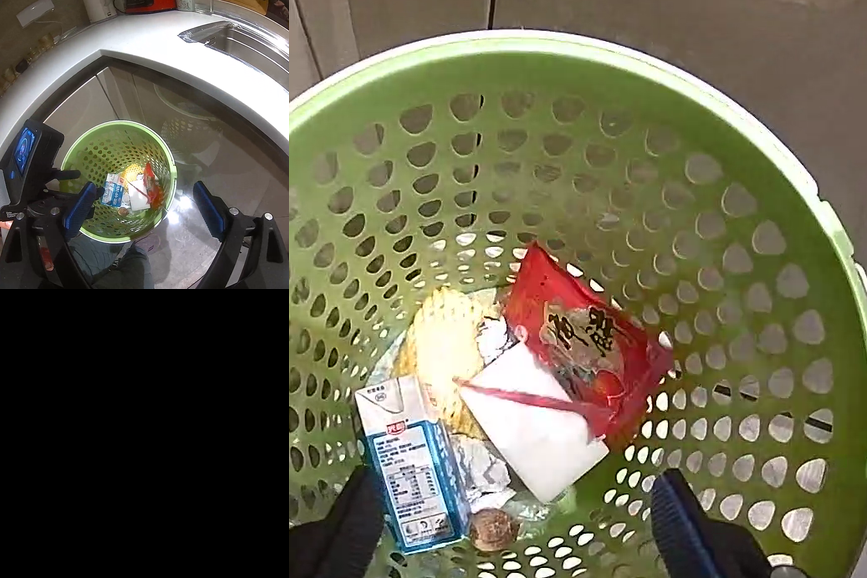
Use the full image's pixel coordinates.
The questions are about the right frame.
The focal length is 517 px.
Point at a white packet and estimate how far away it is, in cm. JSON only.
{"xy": [534, 431], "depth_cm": 34.3}
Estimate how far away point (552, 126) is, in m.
0.196
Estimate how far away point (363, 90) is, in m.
0.147
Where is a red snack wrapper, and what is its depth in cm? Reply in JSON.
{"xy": [584, 334], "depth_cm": 32.3}
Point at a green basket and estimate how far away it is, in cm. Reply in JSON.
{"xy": [802, 180], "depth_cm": 16.7}
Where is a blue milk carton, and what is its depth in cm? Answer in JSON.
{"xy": [412, 472], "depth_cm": 29.6}
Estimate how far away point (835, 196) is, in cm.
24.3
